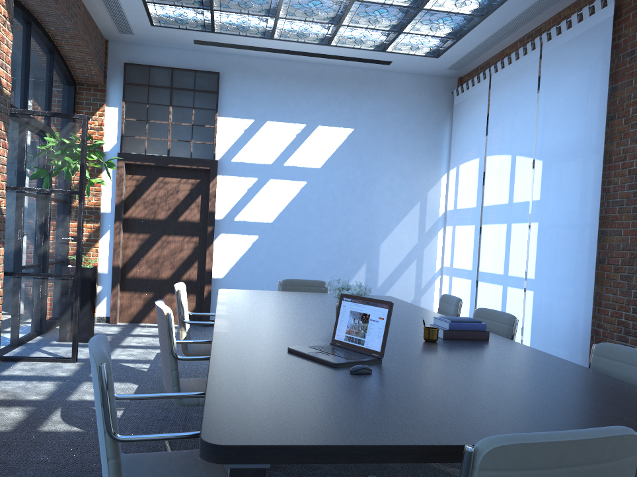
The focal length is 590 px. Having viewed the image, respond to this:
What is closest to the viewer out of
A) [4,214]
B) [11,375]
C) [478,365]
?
[478,365]

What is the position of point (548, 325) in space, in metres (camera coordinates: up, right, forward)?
(-0.91, 2.39, 6.07)

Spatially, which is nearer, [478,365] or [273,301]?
[478,365]

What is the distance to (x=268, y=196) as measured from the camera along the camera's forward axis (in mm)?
8735

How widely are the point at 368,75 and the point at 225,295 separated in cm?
503

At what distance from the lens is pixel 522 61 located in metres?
7.01

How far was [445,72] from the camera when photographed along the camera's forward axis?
8912mm

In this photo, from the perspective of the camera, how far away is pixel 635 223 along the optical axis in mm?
4990

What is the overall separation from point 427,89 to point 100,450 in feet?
26.4

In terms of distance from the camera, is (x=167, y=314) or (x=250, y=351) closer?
(x=250, y=351)

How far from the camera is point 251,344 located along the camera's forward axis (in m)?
2.94

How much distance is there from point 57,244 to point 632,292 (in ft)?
17.5

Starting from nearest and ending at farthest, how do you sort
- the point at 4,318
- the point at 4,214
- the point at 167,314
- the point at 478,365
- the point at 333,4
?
the point at 478,365, the point at 167,314, the point at 4,214, the point at 4,318, the point at 333,4

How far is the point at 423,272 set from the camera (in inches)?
359

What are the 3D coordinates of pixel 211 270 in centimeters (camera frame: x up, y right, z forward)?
(-46, -156, 853)

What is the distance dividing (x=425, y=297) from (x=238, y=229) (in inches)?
121

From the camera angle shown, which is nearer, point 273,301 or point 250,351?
point 250,351

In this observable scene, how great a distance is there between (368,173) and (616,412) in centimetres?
713

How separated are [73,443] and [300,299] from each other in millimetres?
2268

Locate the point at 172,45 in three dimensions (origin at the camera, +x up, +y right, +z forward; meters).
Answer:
(2.73, -2.06, 8.39)

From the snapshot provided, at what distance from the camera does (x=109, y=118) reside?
8377 mm

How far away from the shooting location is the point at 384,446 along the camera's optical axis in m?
1.56

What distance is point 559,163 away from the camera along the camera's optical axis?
6072 mm
